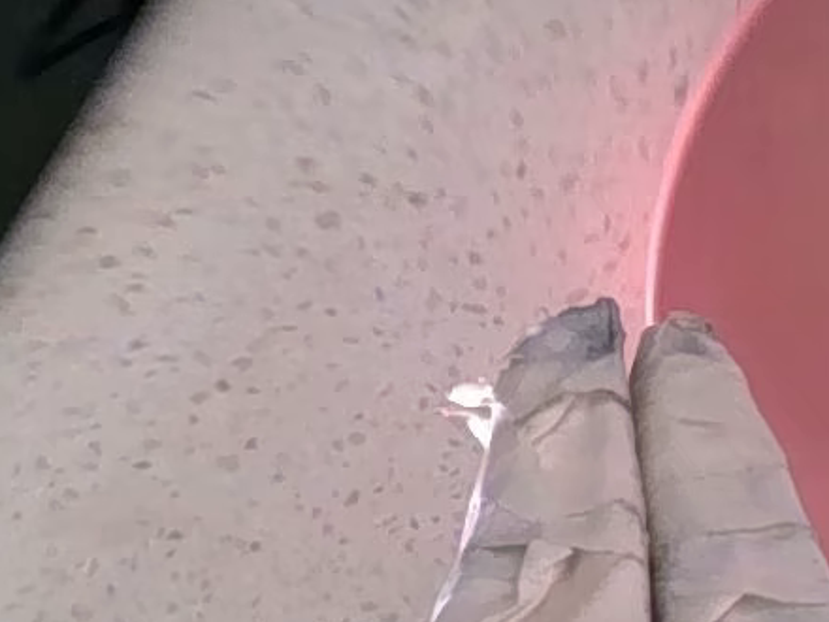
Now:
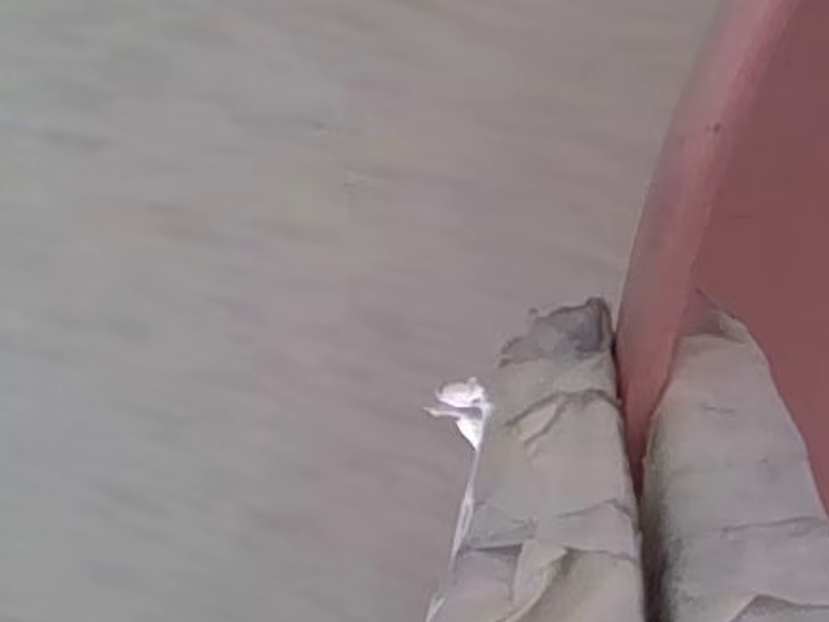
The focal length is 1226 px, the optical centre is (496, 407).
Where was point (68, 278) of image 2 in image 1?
[666, 39]
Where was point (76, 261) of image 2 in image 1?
[677, 27]
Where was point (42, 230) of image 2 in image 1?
out of view
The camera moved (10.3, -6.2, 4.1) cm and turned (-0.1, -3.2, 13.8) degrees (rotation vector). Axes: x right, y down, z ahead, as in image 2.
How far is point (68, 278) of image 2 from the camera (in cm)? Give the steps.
In image 1: (666, 39)
Lens distortion: small
Without the rotation = (666, 39) rotated by (0.1, 3.2, -13.8) degrees = (642, -4)
Disparity in x = 642 - 68 = 574 px
Pixels from centre = 642 - 496 = 146 px
Depth = (focal length · move right - pixels from centre · move ahead) / disparity = (1226 · 10.3 - 146 · 4.1) / 574 = (12627.8 - 598.6) / 574 = 12029.2 / 574 = 21.0 cm
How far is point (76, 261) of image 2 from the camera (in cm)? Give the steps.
In image 1: (677, 27)
Lens distortion: small
Without the rotation = (677, 27) rotated by (0.1, 3.2, -13.8) degrees = (650, -19)
Disparity in x = 650 - 76 = 574 px
Pixels from centre = 650 - 496 = 154 px
Depth = (focal length · move right - pixels from centre · move ahead) / disparity = (1226 · 10.3 - 154 · 4.1) / 574 = (12627.8 - 631.4) / 574 = 11996.4 / 574 = 20.9 cm
